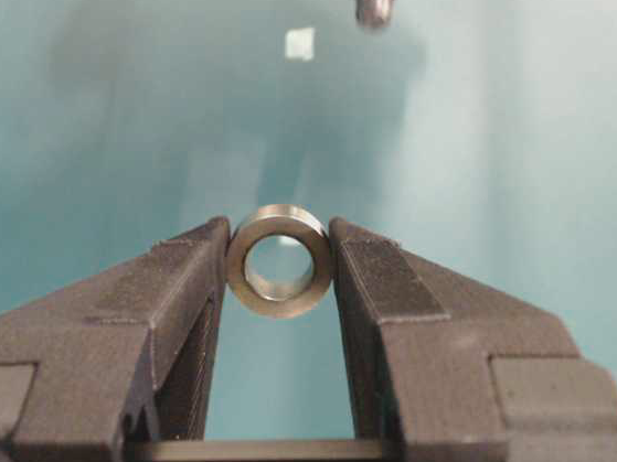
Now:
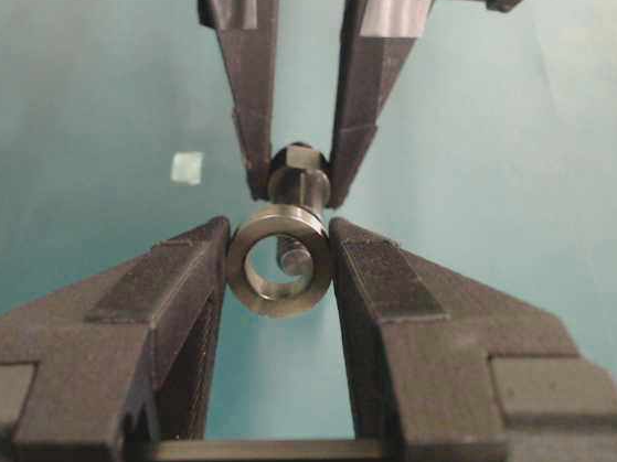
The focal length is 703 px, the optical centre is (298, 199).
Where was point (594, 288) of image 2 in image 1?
out of view
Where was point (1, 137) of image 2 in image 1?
[135, 21]
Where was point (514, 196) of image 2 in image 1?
[615, 44]
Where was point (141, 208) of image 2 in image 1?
[264, 76]
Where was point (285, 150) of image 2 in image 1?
moved
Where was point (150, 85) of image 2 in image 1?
out of view
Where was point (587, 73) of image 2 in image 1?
out of view
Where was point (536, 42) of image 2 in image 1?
out of view
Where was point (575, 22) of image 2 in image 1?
out of view
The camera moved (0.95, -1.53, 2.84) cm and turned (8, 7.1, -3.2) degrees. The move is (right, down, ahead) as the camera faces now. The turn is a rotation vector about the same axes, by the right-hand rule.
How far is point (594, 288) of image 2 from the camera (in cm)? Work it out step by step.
Match in image 1: out of view, so can't triangulate
Depth by eye ≈ 27.4 cm
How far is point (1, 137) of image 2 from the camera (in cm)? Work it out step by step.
Match in image 1: (135, 21)
Lens distortion: small
Without the rotation = (135, 21) rotated by (-8, -7.1, 3.2) degrees = (53, 107)
Disparity in x = 53 - 1 = 52 px
Pixels from centre = 53 - 298 = -245 px
Depth = (focal length * move right - pixels from centre * move ahead) / disparity = (703 * 0.95 - (-245) * 2.84) / 52 = (667.85 - (-695.8)) / 52 = 1363.65 / 52 = 26.2 cm
